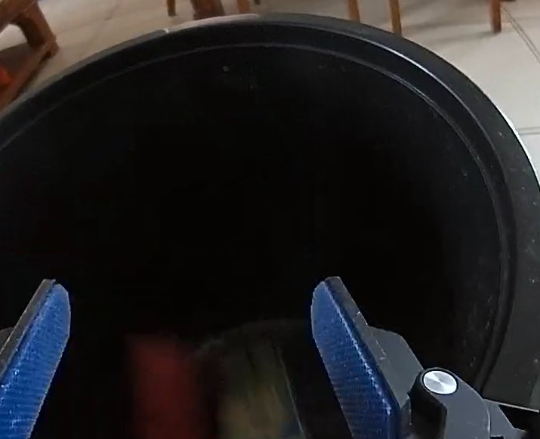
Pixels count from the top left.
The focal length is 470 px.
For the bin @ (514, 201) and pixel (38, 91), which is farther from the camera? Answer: Pixel (38, 91).
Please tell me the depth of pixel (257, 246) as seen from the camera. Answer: About 305 millimetres.
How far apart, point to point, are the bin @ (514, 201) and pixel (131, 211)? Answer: About 220 millimetres.
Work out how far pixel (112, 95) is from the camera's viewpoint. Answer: About 249 millimetres.
